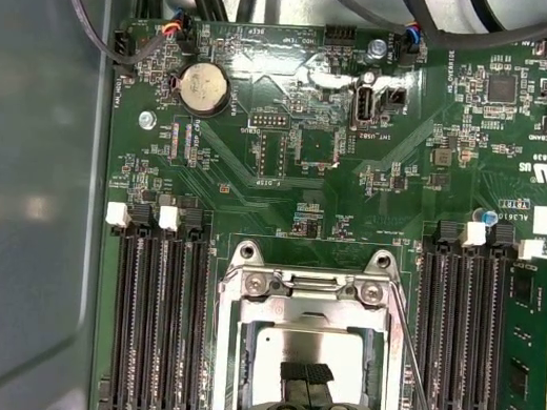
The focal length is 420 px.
depth from camera for the green board at 284,134
Answer:
17.4 cm.
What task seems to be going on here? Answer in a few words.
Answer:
Working on a computer's processor socket
What's the depth of the chip at 306,343 in this frame?
Answer:
16.4 cm.
the depth at pixel 96,27?
Answer:
16.4 cm.
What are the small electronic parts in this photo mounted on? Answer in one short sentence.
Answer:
They are mounted on a green circuit board inside a metal case.
What's the camera's distance to the socket at 248,366?
Answer:
17.0 cm.
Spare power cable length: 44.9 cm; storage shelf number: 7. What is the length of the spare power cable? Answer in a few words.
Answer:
44.9 cm
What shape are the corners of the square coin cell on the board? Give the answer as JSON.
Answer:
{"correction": "The coin cell is round, not square, so it has no corners."}
